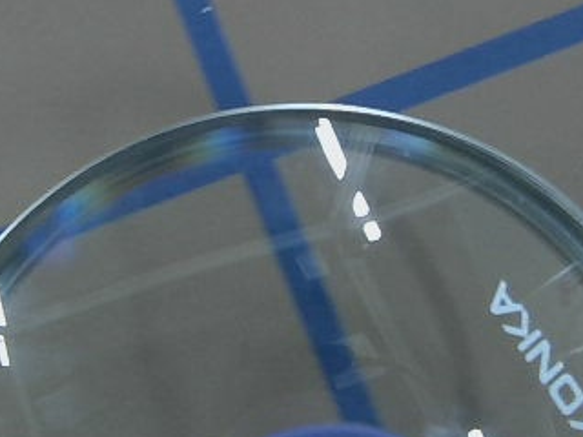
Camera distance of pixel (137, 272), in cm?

Pixel (137, 272) sits about 22.8 centimetres away.

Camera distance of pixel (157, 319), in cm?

Pixel (157, 319) sits about 22.9 centimetres away.

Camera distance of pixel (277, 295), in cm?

Pixel (277, 295) sits about 23.4 centimetres away.

